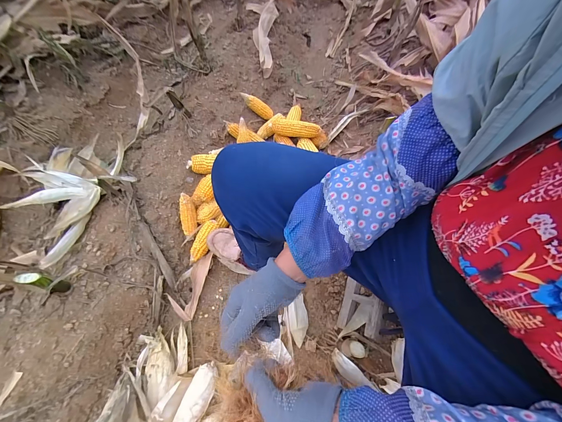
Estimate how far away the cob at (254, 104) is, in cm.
95.9
